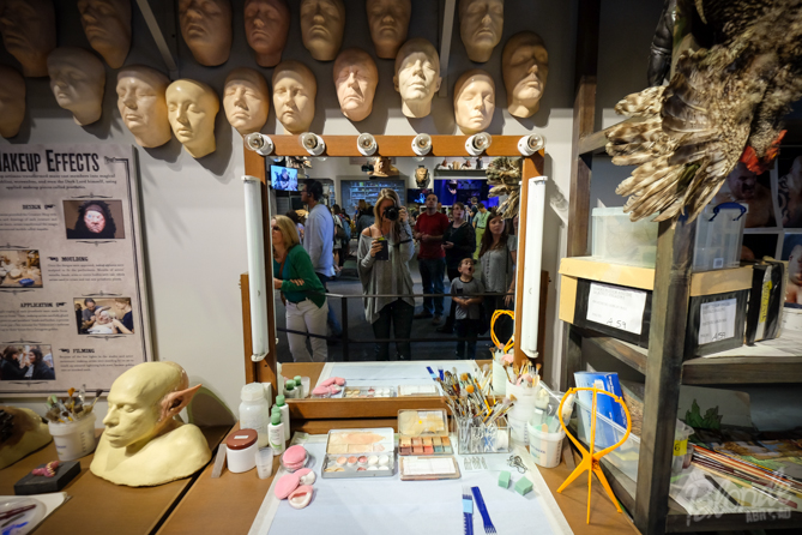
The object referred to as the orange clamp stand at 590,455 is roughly 12.5in long.
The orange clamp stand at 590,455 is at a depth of 40.3in.
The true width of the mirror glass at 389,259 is 28.6in.
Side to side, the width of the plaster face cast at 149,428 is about 12.9in.
